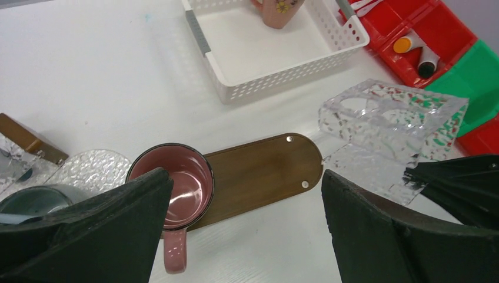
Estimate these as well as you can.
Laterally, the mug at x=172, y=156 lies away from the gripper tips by 90 mm to the left.
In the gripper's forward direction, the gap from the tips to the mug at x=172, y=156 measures 92 mm.
